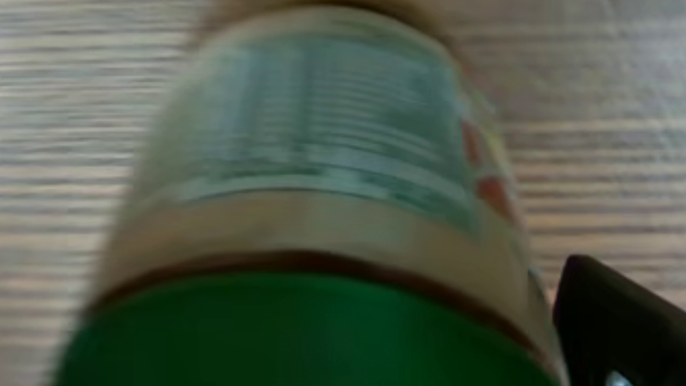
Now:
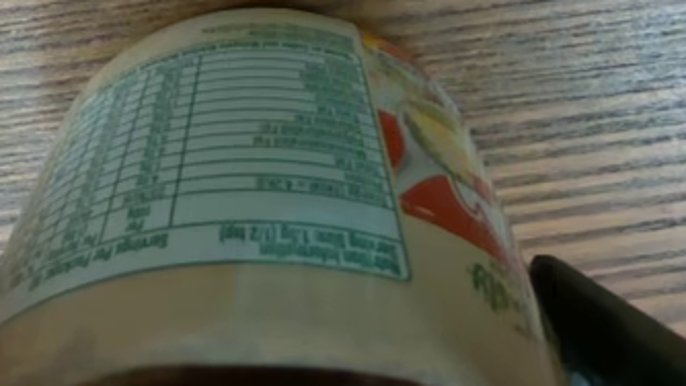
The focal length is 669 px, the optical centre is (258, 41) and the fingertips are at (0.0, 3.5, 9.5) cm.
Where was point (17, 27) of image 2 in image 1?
[137, 12]
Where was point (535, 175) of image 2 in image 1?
[538, 176]
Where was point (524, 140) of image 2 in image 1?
[532, 148]
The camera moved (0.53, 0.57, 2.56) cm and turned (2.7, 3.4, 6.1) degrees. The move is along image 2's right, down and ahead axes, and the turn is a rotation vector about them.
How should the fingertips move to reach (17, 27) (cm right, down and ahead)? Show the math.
Match in image 1: (137, 12)
Lens distortion: small
Without the rotation = (137, 12) rotated by (-2.7, -3.4, -6.1) degrees = (95, 59)
Parallax in x = 95 − 17 = 78 px
Pixels from centre = 95 − 258 = -163 px
Depth = (focal length × move right − pixels from centre × move ahead) / parallax = (669 × 0.53 − (-163) × 2.56) / 78 = (354.57 − (-417.28)) / 78 = 771.85 / 78 = 9.9 cm
Right of the camera = (x − centre x) × depth / focal length = (17 − 258) × 9.9 / 669 = -3.6 cm
Down from the camera = (y − centre y) × depth / focal length = (27 − 41) × 9.9 / 669 = -0.2 cm
From the fingertips = (right, down, depth) − fingertips = (-3.6, -0.2, 9.9) − (0.0, 3.5, 9.5) = (-3.6, -3.7, 0.4) cm
Would closing now pinch that exact spot? no
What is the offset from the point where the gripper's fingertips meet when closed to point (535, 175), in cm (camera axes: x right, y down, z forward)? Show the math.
Match in image 1: (538, 176)
Lens distortion: small
Without the rotation = (538, 176) rotated by (-2.7, -3.4, -6.1) degrees = (509, 177)
Parallax in x = 509 − 535 = -26 px
Pixels from centre = 509 − 258 = 251 px
Depth = (focal length × move right − pixels from centre × move ahead) / parallax = (669 × 0.53 − 251 × 2.56) / (-26) = (354.57 − 642.56) / (-26) = -287.99 / (-26) = 11.1 cm
Right of the camera = (x − centre x) × depth / focal length = (535 − 258) × 11.1 / 669 = 4.6 cm
Down from the camera = (y − centre y) × depth / focal length = (175 − 41) × 11.1 / 669 = 2.2 cm
From the fingertips = (right, down, depth) − fingertips = (4.6, 2.2, 11.1) − (0.0, 3.5, 9.5) = (4.6, -1.3, 1.6) cm
Would closing now pinch that exact spot? no
